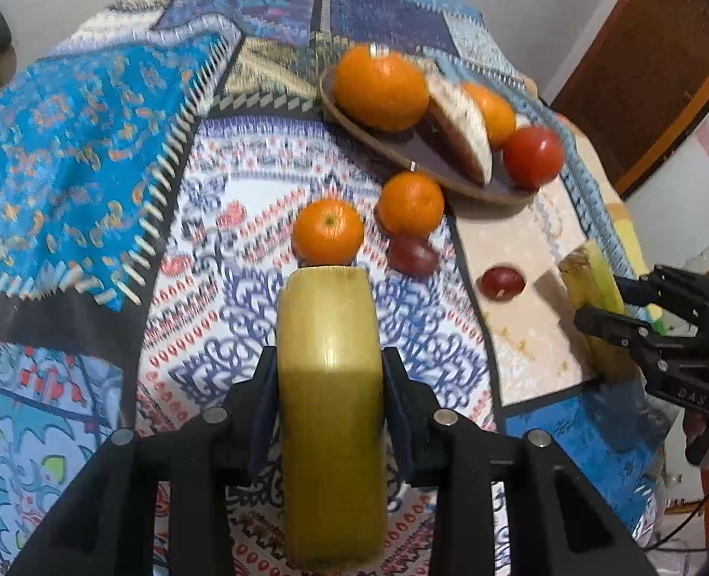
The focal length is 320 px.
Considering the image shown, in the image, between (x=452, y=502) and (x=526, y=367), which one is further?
(x=526, y=367)

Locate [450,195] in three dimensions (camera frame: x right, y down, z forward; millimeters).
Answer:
(65, -61, 202)

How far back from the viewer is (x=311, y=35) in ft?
0.927

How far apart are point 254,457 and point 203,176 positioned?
0.499ft

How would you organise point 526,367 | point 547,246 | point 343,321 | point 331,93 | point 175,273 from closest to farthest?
point 343,321, point 175,273, point 526,367, point 331,93, point 547,246

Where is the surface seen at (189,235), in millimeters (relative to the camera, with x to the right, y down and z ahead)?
(-83, -26, 145)

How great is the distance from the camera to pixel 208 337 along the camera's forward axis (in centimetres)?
12.6

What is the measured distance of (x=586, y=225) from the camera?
25.2 cm

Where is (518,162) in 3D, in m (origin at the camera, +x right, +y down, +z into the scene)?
(0.118, -0.087, 0.192)

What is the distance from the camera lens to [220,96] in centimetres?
18.9

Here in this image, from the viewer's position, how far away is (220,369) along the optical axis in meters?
0.121

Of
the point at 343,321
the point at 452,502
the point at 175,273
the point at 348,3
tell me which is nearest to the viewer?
the point at 452,502

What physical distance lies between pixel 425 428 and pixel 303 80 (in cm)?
26.5

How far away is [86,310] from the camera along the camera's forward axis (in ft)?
0.314

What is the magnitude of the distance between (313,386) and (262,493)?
54 mm

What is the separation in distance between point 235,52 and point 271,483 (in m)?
0.324

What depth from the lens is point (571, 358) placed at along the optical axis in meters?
0.170

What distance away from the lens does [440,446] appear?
0.230 feet

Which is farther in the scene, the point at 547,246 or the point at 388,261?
the point at 547,246

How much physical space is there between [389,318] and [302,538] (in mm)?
103

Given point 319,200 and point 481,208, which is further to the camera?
point 481,208

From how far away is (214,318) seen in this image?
13.1cm

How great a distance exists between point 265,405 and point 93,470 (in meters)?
0.052
